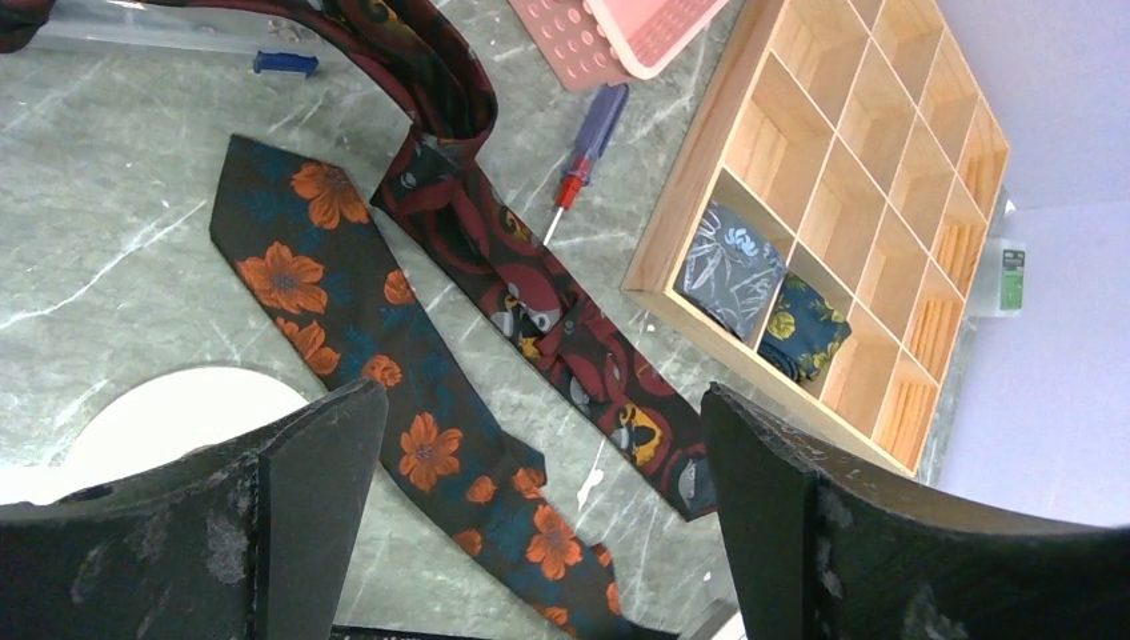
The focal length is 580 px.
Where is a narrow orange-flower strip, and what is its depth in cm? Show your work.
Pixel: (429, 463)
Endpoints: (406, 432), (454, 472)
Size in the image = √((454 - 406)² + (472 - 432)²) = 62 px
True size ≈ 3.8 cm
Depth = focal length × true size / size in the image = 580 × 3.8 / 62 = 35.5 cm
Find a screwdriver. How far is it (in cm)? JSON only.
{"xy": [609, 100], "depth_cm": 40.5}
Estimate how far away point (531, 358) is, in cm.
39.7
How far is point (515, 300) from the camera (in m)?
0.38
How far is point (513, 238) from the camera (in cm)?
36.4
